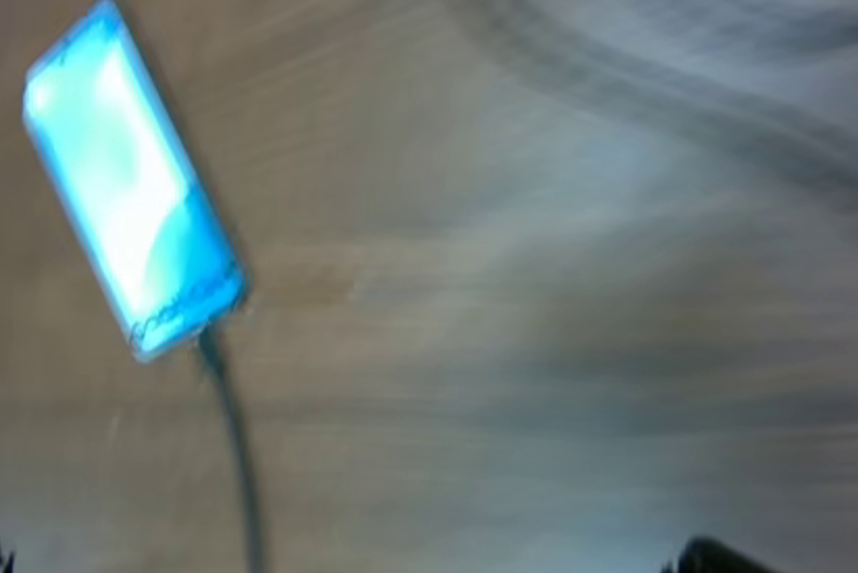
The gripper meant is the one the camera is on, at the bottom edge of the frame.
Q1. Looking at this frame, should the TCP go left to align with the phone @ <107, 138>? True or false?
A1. True.

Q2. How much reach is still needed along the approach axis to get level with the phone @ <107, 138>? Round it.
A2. 0.27 m.

